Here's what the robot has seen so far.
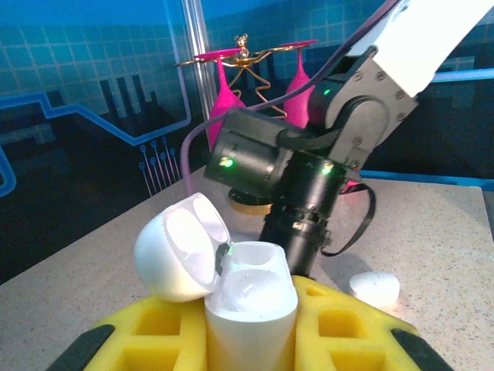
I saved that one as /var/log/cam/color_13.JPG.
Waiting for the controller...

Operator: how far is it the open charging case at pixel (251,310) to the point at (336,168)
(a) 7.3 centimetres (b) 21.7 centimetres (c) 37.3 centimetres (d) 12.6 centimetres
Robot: b
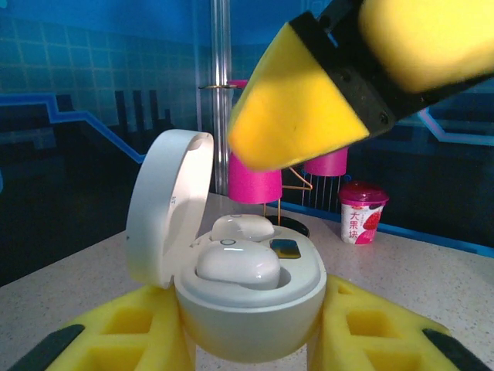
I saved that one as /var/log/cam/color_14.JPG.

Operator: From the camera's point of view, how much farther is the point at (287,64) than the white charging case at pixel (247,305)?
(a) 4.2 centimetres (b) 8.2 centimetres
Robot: a
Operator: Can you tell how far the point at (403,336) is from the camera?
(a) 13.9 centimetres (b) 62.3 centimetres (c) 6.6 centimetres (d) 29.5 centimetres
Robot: c
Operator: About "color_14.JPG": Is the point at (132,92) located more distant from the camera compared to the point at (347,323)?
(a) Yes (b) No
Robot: a
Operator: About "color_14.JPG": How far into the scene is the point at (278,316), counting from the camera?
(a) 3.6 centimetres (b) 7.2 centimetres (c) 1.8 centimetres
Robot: b
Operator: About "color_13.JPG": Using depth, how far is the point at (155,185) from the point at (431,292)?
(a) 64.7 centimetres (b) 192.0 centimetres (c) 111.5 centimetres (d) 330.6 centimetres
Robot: a
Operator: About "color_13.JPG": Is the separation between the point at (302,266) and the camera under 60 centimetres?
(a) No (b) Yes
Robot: b
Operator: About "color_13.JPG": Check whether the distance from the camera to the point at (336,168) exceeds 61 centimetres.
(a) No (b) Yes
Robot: a
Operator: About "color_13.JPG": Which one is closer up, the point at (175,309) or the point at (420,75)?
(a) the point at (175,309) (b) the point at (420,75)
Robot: a
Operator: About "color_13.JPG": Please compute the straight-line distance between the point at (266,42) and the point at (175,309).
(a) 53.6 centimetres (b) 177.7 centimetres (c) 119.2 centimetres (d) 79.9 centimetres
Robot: d
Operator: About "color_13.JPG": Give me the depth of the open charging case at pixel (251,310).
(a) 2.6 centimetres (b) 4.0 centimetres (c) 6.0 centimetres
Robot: c
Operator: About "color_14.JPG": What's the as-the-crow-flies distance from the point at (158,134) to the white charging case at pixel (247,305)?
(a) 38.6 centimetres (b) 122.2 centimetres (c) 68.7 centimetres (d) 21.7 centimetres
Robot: c
